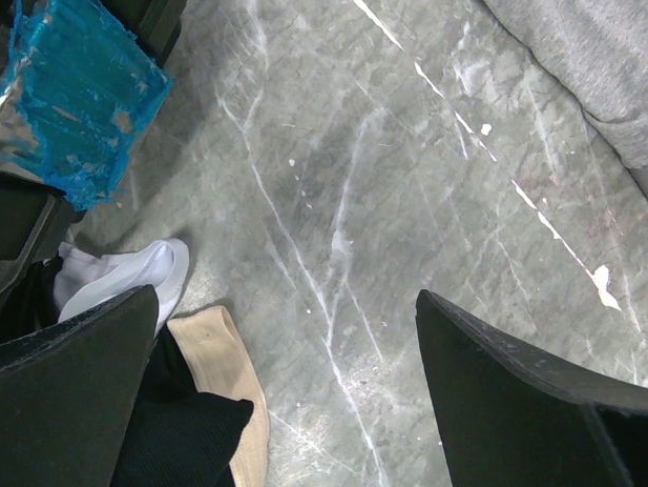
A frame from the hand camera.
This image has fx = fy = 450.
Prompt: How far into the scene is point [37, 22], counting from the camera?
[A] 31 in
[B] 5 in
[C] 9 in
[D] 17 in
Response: B

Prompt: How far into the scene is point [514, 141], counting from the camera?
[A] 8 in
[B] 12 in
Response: B

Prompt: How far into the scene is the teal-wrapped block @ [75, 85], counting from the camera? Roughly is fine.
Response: 6 in

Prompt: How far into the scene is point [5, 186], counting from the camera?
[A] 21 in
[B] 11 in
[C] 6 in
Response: C

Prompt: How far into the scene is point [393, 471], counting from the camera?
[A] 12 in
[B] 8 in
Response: A

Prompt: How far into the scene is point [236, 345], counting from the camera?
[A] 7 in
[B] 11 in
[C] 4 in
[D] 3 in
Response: B

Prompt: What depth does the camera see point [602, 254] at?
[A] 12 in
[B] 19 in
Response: A

